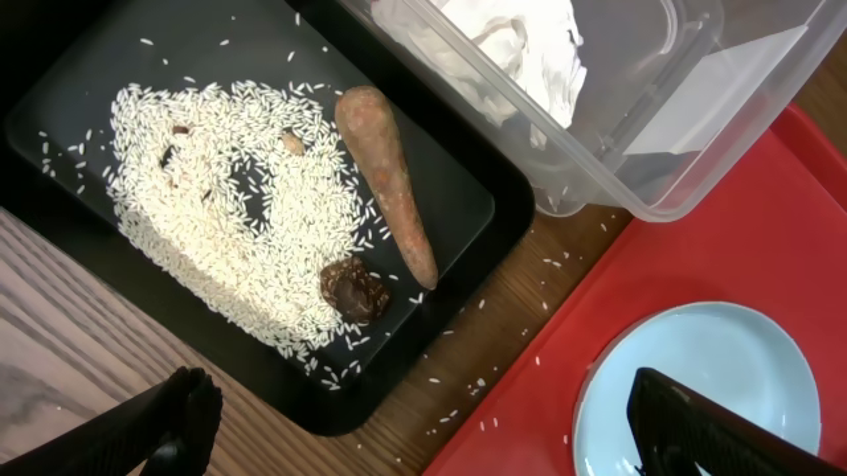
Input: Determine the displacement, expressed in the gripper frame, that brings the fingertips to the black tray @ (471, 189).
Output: Right 0.031 m, down 0.021 m, forward 0.192 m
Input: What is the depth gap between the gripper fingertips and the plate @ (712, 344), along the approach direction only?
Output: 0.174 m
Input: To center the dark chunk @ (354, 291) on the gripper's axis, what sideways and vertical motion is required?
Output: Left 0.040 m, down 0.062 m
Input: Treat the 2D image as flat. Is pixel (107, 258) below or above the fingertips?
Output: Above
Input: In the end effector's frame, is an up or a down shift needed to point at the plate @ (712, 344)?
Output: Down
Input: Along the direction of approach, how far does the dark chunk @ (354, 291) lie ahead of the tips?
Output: 0.137 m
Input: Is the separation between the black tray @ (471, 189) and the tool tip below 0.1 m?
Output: No
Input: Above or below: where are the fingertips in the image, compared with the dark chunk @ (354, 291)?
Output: Below
